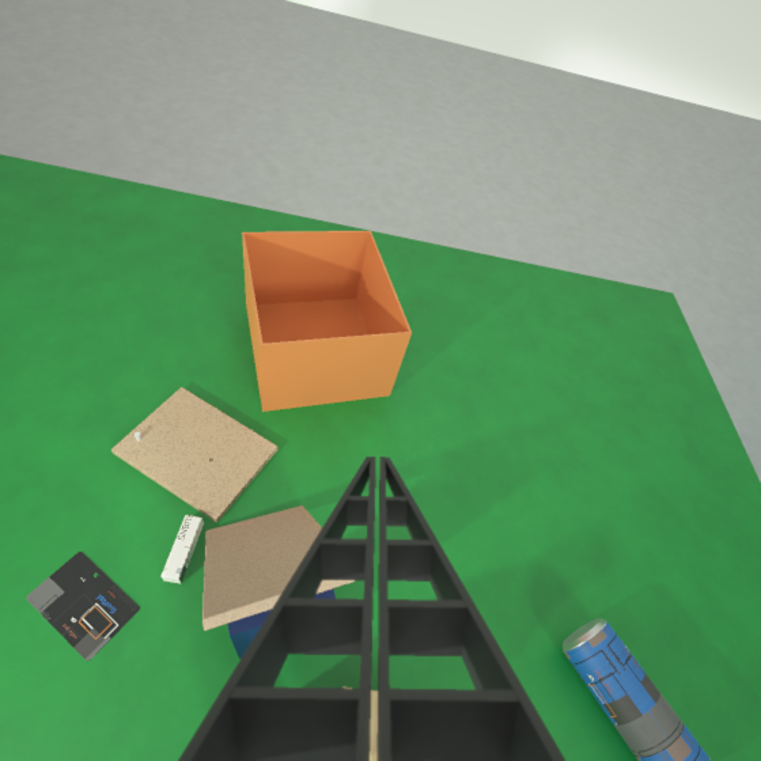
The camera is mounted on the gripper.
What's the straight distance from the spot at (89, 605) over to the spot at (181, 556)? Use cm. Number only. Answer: 9
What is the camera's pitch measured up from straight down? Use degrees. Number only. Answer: 38
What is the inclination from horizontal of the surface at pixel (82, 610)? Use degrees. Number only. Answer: 0
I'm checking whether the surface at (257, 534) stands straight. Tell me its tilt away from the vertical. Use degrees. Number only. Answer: 34
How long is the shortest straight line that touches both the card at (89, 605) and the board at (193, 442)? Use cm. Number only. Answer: 9
